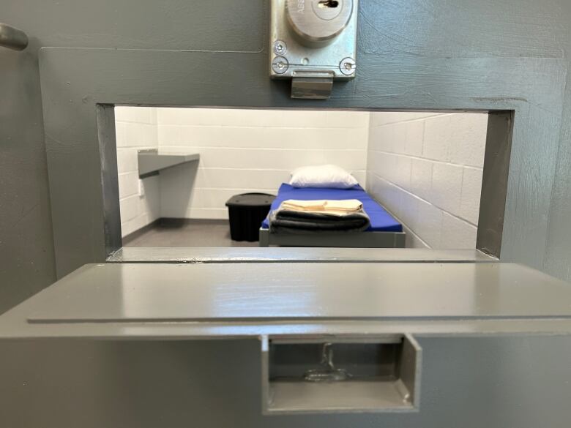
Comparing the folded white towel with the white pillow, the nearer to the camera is the folded white towel.
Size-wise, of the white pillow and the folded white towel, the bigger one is the white pillow.
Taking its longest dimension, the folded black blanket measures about 0.55 m.
